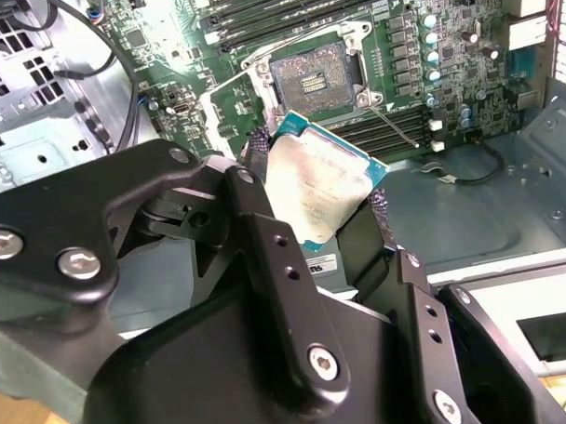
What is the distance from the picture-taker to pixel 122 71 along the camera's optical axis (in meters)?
0.309

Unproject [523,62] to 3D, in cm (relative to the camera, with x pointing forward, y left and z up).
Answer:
(27.6, -18.3, 11.3)

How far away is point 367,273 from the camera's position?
0.132m

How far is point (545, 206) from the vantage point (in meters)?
0.238

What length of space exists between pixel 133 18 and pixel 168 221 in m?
0.240

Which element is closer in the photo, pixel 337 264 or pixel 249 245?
pixel 249 245

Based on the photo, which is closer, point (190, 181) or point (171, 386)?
point (171, 386)

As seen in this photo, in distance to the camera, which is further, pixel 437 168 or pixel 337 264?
pixel 437 168

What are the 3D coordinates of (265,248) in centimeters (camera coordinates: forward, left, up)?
(8.1, 0.4, -0.8)

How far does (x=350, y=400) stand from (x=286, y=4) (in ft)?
0.878

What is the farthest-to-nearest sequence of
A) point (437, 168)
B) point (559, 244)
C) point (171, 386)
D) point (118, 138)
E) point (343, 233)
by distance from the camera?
point (118, 138) > point (437, 168) > point (559, 244) > point (343, 233) > point (171, 386)

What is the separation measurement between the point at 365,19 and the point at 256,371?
0.273 meters

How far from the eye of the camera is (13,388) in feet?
0.199

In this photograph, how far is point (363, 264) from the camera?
5.25 inches

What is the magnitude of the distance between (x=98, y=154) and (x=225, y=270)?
206mm

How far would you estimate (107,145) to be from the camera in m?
0.344

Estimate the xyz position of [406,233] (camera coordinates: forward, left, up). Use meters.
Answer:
(0.264, -0.088, -0.016)

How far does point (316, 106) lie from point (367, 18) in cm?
7.5

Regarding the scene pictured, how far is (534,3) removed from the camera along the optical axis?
235 millimetres

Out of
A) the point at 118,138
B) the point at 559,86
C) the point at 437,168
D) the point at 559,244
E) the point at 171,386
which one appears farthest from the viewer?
the point at 118,138

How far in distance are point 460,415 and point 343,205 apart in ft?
0.288

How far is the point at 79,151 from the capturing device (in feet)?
0.810

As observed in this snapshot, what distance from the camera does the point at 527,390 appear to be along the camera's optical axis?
0.083 metres
